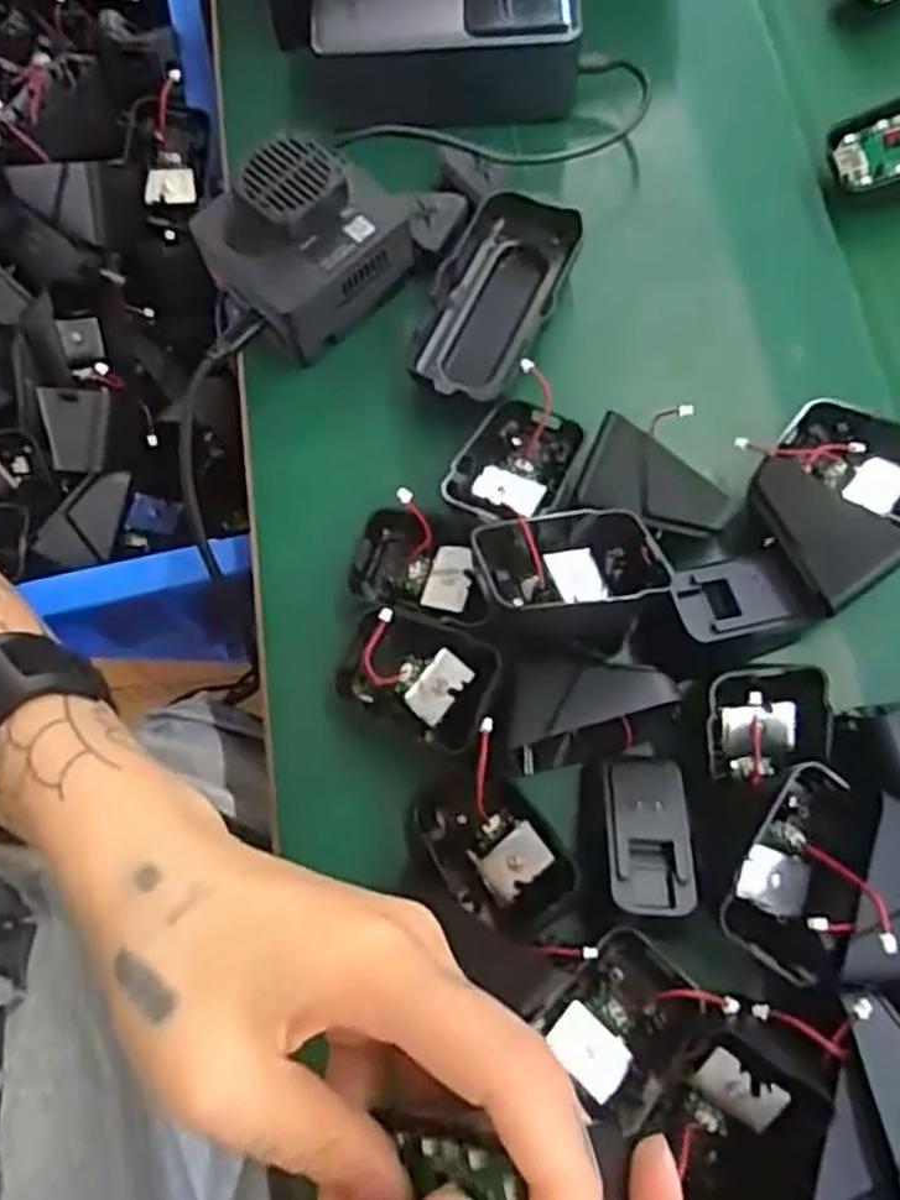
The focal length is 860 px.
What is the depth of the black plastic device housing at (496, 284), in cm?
40.8
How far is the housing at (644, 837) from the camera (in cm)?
32.1
